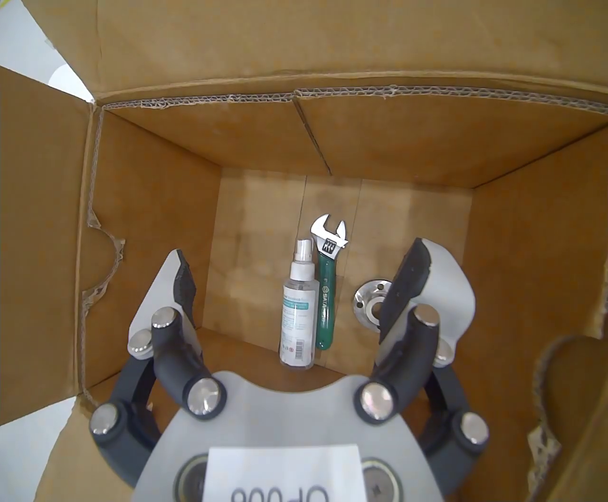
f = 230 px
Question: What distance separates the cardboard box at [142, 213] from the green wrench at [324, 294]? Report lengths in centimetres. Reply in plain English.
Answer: Roughly 19.5 centimeters.

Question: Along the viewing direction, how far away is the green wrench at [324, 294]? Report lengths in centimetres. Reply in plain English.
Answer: 25.1 centimeters from the camera.

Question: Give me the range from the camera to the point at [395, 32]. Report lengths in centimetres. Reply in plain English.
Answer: 7.9 centimeters, roughly.

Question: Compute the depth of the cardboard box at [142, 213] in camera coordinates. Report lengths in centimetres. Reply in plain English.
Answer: Depth: 20.2 centimeters.

